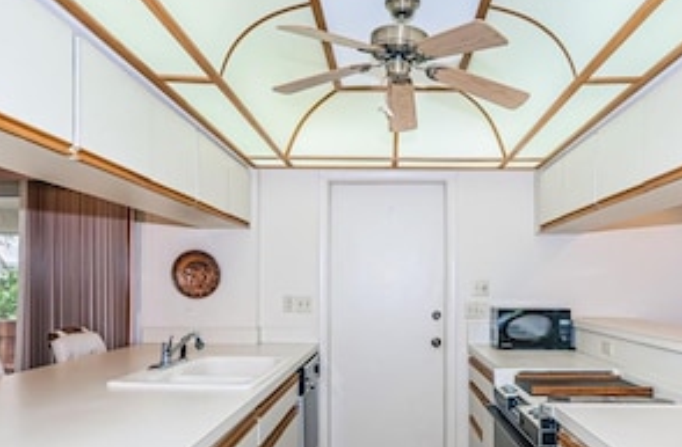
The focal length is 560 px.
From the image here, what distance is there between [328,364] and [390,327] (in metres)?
0.52

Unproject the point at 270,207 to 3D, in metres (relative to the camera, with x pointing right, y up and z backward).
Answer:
(-0.48, 0.09, -4.07)

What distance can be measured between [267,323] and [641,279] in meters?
2.61

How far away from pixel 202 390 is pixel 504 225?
101 inches

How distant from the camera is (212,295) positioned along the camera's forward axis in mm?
3996

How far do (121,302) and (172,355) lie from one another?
1200 millimetres

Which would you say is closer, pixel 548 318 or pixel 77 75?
pixel 77 75

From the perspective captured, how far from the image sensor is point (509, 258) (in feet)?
12.7

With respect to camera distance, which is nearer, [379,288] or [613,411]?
[613,411]

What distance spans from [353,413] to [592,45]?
287 centimetres

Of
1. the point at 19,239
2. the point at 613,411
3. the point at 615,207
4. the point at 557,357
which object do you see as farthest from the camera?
the point at 19,239

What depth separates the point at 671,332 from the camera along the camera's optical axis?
99.8 inches

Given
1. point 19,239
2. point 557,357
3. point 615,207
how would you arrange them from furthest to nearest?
point 19,239, point 557,357, point 615,207

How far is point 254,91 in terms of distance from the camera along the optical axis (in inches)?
114

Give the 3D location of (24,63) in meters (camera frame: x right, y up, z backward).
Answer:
(-0.82, 0.41, -1.59)

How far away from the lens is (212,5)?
6.81ft

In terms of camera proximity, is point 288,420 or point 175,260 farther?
point 175,260

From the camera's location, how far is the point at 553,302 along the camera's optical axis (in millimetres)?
3795

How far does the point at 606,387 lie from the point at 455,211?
192cm

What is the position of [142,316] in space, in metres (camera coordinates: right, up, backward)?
(-1.36, -0.67, -4.02)

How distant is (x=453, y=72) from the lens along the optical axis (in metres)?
2.07

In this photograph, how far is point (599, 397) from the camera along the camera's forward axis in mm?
2092

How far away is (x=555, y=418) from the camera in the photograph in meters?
1.80
